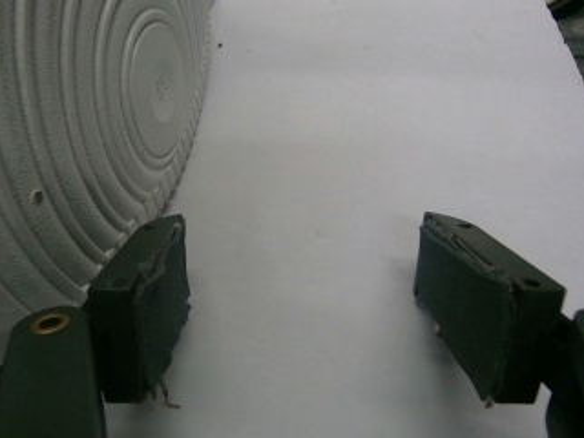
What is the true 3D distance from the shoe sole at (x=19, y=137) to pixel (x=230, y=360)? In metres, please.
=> 0.069 metres.
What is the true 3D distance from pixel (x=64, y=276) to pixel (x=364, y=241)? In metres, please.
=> 0.078 metres.
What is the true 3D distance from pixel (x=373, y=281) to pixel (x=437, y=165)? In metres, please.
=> 0.047 metres.
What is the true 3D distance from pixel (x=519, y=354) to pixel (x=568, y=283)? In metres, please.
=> 0.058 metres.
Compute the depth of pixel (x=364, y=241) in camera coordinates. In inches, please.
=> 4.6 inches.
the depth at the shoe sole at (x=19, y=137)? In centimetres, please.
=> 6.4 centimetres.
